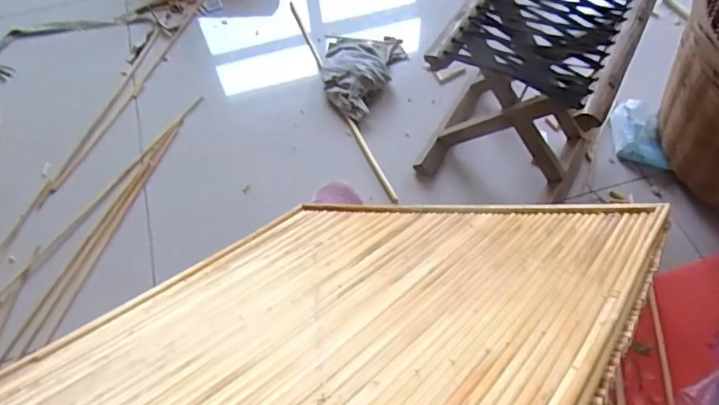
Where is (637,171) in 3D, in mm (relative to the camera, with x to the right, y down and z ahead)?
(447, -50, 891)

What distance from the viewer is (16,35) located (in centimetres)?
107.3

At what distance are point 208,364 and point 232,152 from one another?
601mm

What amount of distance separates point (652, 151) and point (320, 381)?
748mm

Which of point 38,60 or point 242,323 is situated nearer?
point 242,323

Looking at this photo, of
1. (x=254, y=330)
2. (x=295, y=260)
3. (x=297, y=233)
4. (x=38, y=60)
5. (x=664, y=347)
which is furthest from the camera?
(x=38, y=60)

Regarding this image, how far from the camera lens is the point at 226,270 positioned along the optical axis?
57.3 centimetres

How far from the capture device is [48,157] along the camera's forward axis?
928 millimetres

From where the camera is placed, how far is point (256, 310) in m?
0.458

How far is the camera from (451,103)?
0.974 m

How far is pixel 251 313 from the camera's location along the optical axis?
0.453 meters

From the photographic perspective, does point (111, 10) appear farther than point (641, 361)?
Yes

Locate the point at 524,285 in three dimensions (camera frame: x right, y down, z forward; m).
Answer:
(0.115, 0.058, 0.387)

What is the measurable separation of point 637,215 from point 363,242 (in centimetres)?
25.8

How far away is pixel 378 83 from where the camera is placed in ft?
3.148

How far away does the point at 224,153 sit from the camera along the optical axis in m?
0.934

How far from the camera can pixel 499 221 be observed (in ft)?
1.821

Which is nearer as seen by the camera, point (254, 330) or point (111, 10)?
point (254, 330)

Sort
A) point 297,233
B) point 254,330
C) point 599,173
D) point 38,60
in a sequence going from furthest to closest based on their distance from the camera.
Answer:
1. point 38,60
2. point 599,173
3. point 297,233
4. point 254,330

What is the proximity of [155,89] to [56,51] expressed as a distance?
0.231 metres

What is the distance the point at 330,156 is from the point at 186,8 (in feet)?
1.553

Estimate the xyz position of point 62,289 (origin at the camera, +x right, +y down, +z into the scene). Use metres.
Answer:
(-0.436, 0.127, 0.812)

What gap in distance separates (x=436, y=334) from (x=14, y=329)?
69.4cm
